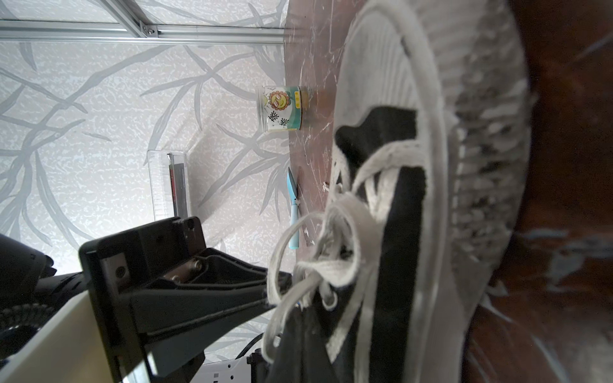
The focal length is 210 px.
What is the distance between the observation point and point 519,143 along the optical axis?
63mm

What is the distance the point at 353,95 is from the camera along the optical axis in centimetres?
9.8

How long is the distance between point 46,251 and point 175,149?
489 millimetres

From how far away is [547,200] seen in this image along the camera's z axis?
0.208 feet

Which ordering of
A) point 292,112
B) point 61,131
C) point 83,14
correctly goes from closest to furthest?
point 292,112 < point 83,14 < point 61,131

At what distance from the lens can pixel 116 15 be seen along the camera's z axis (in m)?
0.51

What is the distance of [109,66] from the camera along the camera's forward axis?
2.019 ft

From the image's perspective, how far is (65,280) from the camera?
15.0 cm

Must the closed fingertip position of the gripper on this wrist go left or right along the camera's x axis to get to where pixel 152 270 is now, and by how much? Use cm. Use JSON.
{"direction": "left", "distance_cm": 9.3}

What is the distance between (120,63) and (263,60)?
1.332 ft

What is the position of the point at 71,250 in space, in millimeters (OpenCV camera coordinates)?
(-706, 167, 669)

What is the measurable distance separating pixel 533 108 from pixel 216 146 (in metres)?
0.72

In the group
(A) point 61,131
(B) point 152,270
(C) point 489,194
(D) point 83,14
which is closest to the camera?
(C) point 489,194

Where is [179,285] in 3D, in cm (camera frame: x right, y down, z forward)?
(-6.6, 4.8, 11.9)

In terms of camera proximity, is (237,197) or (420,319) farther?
(237,197)

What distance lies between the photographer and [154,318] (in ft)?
0.38

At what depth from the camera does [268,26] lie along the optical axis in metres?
0.62

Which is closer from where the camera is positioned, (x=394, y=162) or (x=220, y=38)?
(x=394, y=162)

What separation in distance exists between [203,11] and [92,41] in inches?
13.16

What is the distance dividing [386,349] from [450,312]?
25 millimetres

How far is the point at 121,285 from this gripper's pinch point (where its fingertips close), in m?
0.10

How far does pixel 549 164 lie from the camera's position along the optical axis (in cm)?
6.3

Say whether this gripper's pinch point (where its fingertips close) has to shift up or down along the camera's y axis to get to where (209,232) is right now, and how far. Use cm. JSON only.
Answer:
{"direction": "down", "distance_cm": 7.4}

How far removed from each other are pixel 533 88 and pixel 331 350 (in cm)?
11.0

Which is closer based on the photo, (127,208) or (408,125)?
(408,125)

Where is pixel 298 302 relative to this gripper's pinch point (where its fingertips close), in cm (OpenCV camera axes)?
(0.1, -0.3, 0.6)

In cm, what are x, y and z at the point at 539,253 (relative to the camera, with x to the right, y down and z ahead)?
(7.4, 1.7, 6.7)
